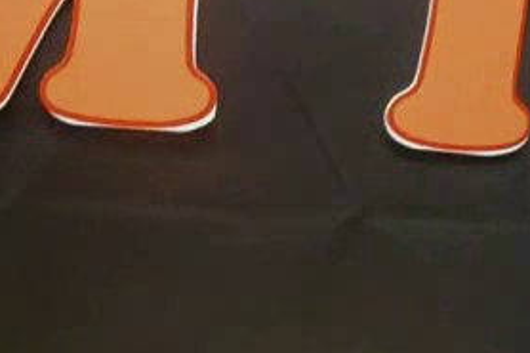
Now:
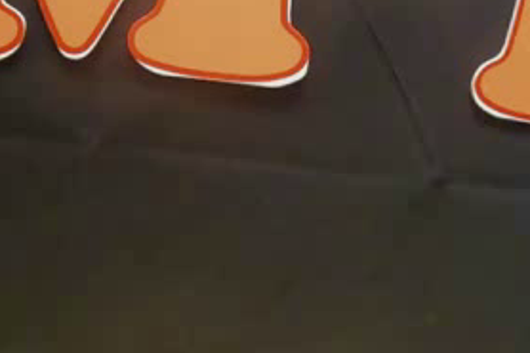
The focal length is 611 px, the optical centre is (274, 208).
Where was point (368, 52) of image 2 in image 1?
[278, 91]
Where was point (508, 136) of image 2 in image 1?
[426, 166]
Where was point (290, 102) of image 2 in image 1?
[203, 144]
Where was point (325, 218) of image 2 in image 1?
[245, 257]
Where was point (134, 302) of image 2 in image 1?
[67, 346]
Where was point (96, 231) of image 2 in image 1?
[23, 279]
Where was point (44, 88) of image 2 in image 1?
out of view
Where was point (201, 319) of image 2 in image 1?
out of view
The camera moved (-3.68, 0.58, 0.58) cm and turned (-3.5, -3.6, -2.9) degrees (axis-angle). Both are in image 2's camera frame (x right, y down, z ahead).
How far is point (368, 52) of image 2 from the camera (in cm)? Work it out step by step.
In image 1: (278, 91)
Lens distortion: too large to triangulate
Estimated depth ≈ 46.4 cm
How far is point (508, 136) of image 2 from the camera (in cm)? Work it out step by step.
In image 1: (426, 166)
Lens distortion: too large to triangulate
Estimated depth ≈ 50.2 cm
